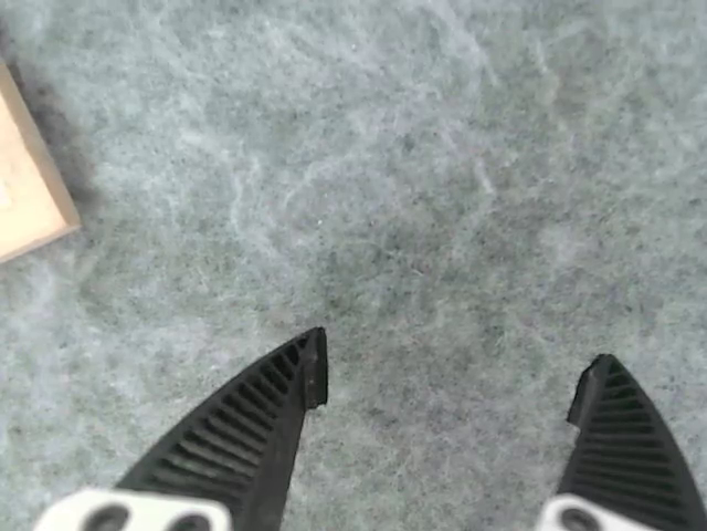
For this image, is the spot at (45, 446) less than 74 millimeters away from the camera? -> Nope
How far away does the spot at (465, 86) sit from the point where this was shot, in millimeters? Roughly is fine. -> I'd estimate 132 millimeters.
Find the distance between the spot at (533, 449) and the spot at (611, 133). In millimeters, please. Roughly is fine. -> It's about 91 millimeters.
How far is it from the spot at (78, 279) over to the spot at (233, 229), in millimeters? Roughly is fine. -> About 44 millimeters.
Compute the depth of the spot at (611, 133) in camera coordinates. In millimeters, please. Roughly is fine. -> Depth: 134 millimeters.
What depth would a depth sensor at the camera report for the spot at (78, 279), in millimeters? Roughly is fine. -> Maybe 136 millimeters.
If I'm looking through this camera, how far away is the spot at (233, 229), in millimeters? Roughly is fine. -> The camera is 135 millimeters from the spot at (233, 229).
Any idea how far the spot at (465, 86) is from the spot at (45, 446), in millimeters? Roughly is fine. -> I get 151 millimeters.
